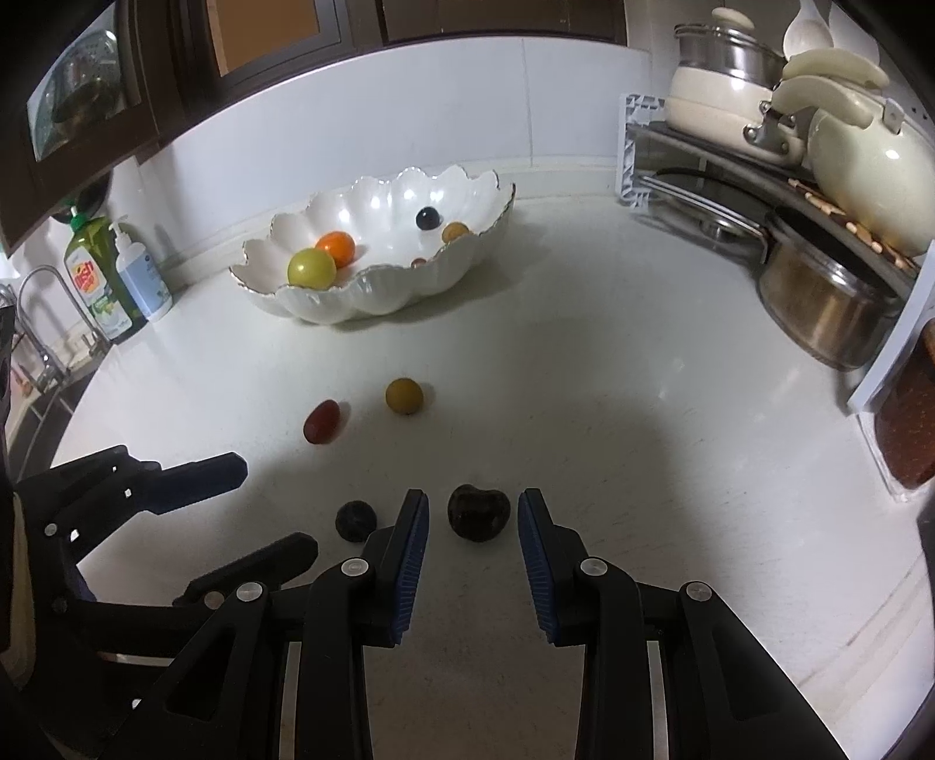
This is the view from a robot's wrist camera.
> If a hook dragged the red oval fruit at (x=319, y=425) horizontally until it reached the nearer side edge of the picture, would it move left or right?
Left
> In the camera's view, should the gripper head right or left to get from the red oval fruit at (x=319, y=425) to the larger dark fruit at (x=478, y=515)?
Right
